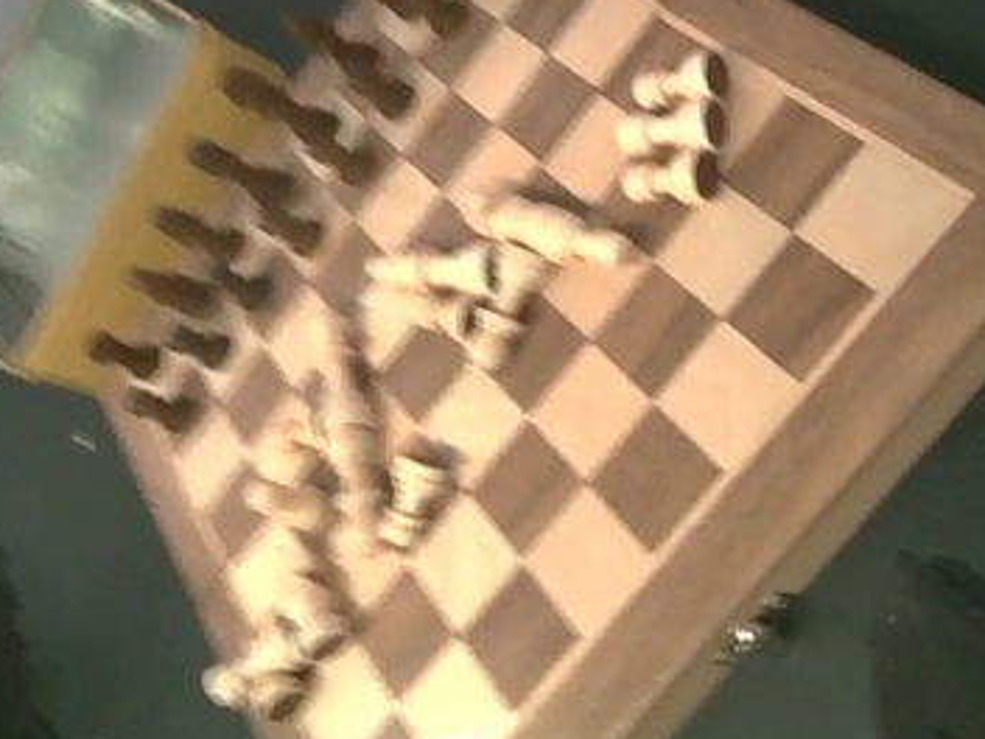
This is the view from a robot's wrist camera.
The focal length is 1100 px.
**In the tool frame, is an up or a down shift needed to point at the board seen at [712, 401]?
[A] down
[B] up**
A

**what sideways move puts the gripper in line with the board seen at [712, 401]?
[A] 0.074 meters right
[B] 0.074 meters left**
A

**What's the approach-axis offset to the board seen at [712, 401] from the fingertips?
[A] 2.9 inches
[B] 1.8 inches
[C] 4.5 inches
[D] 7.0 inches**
D

